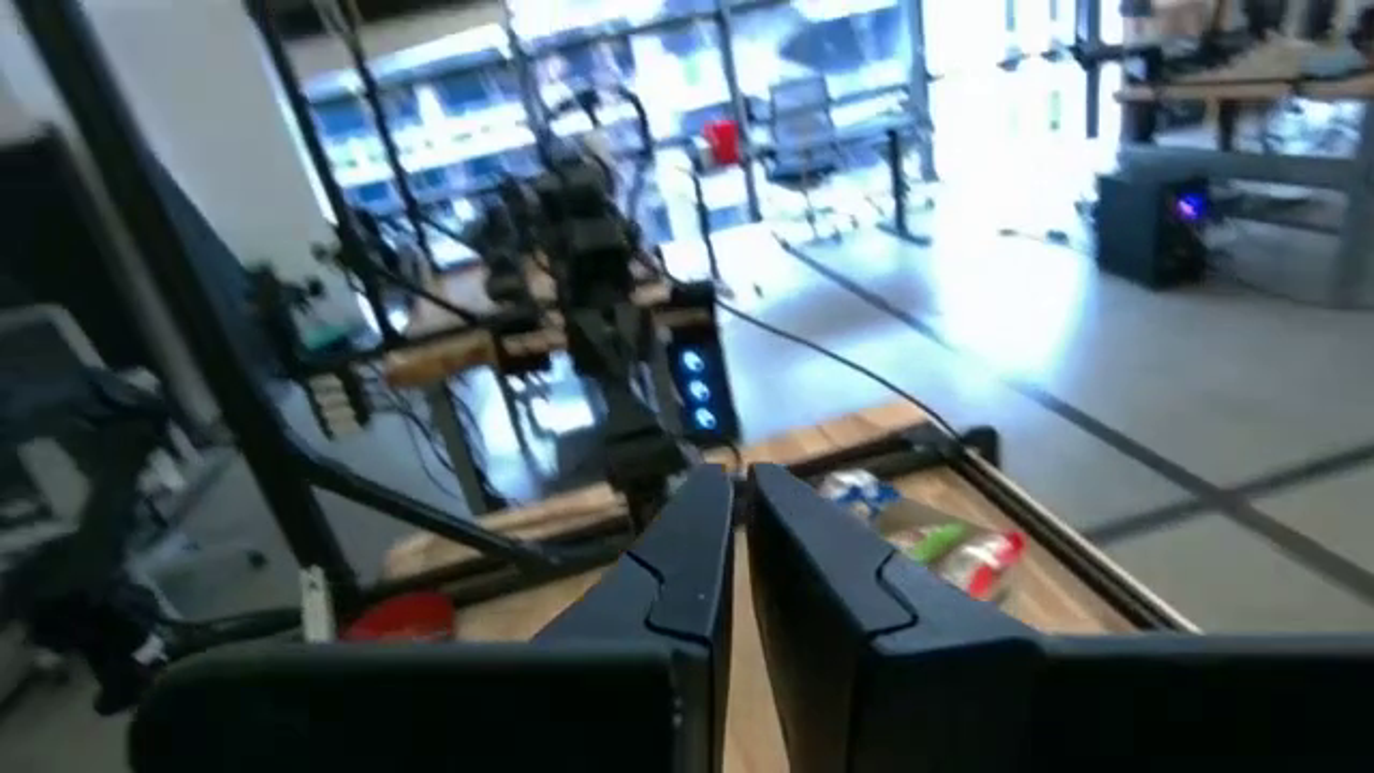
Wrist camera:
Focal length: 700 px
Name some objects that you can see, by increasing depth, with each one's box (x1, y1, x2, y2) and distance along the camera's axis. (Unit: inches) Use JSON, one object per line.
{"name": "green snack packet", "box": [906, 522, 968, 565], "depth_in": 23.8}
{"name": "wooden table", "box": [384, 402, 1134, 773], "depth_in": 25.3}
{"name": "red bucket", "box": [341, 593, 455, 642], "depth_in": 28.2}
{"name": "wooden table", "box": [384, 262, 670, 389], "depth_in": 68.6}
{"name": "black computer tower", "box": [1095, 174, 1211, 290], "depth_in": 126.0}
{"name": "red bucket", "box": [704, 120, 741, 165], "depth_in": 186.8}
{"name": "gray office chair", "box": [764, 75, 842, 238], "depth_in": 196.9}

